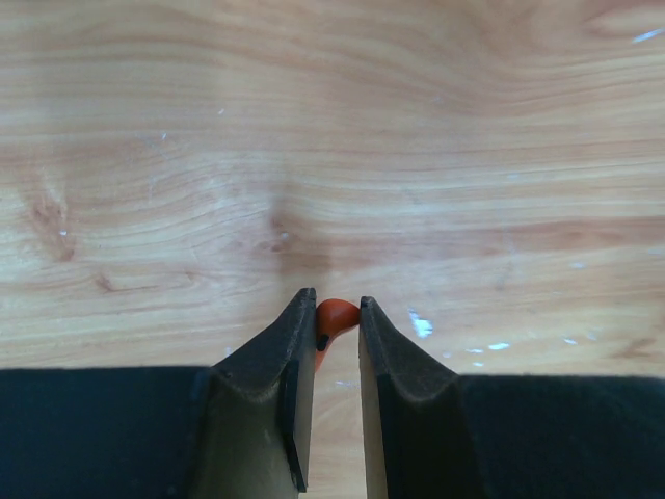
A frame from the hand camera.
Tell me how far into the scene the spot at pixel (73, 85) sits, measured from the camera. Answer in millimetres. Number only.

156

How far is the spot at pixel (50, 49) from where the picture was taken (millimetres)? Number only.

153

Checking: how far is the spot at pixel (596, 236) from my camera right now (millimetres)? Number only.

192

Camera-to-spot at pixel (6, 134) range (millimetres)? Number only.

158

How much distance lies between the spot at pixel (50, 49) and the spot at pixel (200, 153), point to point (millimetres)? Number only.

66

